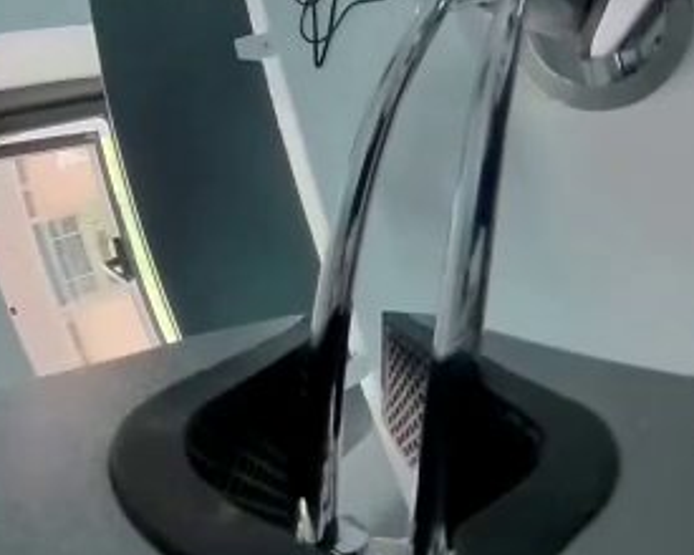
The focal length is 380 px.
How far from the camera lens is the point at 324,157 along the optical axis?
527 millimetres

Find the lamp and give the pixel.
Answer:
(614, 59)

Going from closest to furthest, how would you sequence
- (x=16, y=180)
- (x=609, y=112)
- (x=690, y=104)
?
(x=690, y=104), (x=609, y=112), (x=16, y=180)

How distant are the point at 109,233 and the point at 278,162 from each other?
0.639 m

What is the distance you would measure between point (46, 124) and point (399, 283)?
2.283 ft

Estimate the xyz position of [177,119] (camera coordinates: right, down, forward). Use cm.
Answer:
(-22.0, -18.8, 43.5)

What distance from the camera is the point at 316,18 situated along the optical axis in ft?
1.338

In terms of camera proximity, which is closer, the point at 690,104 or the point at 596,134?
the point at 690,104

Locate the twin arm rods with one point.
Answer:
(364, 167)

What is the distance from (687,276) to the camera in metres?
0.277

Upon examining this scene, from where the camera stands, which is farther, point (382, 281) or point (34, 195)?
point (34, 195)

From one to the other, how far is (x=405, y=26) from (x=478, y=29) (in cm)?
8.6

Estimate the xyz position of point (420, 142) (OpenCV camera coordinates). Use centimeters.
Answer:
(8.2, -14.7, 40.0)

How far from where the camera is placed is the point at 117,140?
0.400 m

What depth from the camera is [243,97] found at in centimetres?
48.8

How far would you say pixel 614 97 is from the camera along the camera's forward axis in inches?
9.25

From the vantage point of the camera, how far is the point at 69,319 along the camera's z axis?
0.862 meters

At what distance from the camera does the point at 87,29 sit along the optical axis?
39.4 centimetres

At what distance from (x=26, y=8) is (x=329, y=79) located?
0.437 metres
